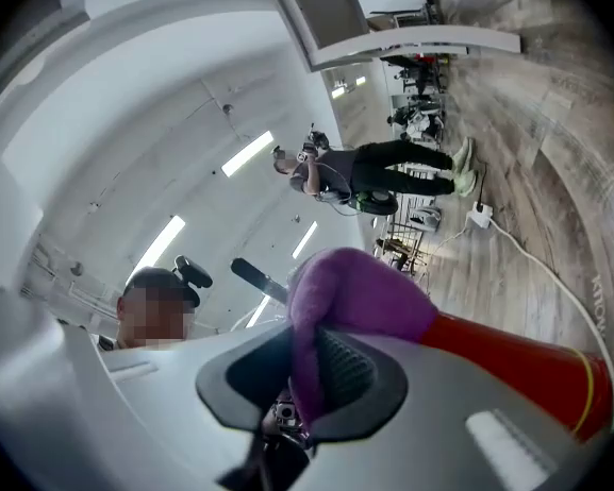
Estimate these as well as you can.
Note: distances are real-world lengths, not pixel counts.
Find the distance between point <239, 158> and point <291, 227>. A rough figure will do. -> approx. 2.6 m
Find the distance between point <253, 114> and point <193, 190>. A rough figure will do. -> approx. 1.8 m
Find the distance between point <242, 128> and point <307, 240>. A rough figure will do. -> approx. 2.9 m
